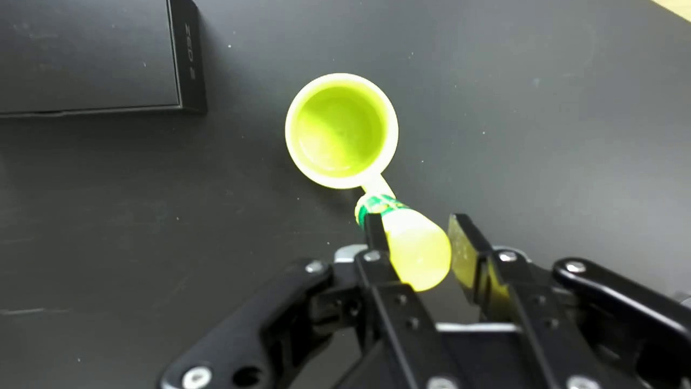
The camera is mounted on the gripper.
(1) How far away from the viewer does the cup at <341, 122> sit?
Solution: The cup at <341, 122> sits about 37.9 cm away.
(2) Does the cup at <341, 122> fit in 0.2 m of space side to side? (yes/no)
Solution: Yes
